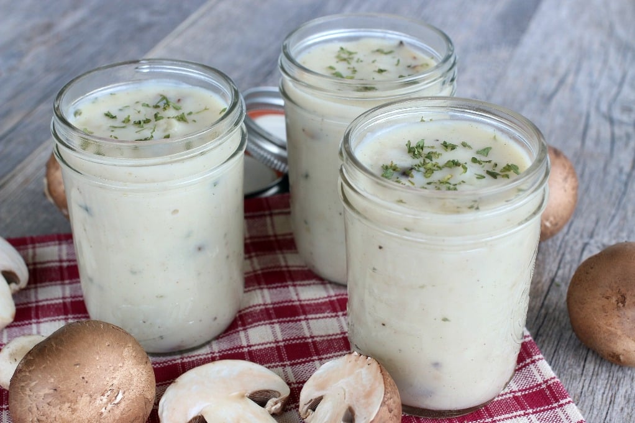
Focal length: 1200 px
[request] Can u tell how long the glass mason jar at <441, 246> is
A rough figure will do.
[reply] It's 0.10 meters long.
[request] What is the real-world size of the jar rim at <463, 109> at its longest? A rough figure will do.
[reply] Probably 0.07 meters.
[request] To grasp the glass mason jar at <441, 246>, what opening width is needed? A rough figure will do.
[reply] About 0.06 meters, judging by the image.
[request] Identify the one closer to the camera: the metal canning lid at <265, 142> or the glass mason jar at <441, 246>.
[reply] The glass mason jar, by the look of it.
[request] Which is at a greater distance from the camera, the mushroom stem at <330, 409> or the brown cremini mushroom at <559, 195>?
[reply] Looks like the brown cremini mushroom.
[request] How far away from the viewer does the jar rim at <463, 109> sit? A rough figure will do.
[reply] That's 0.40 meters.
